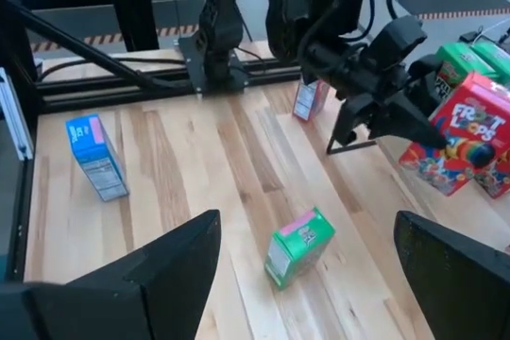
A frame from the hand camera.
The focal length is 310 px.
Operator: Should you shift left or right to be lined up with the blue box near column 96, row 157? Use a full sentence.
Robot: The side of the gripper that the blue box near column 96, row 157 is on is the left.
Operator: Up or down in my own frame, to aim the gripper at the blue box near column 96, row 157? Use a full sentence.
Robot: For pointing at the blue box near column 96, row 157, the required vertical shift in the gripper's own frame is down.
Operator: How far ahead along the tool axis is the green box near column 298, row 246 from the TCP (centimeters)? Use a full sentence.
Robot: In the gripper's forward direction, the gap from the tips to the green box near column 298, row 246 measures 21.8 cm.
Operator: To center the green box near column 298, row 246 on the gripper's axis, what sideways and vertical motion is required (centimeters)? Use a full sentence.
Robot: To line the gripper up with the green box near column 298, row 246 in its own frame, it should move 1.0 cm right and 15.8 cm down.
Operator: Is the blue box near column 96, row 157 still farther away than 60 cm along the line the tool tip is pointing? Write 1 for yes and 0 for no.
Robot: 0
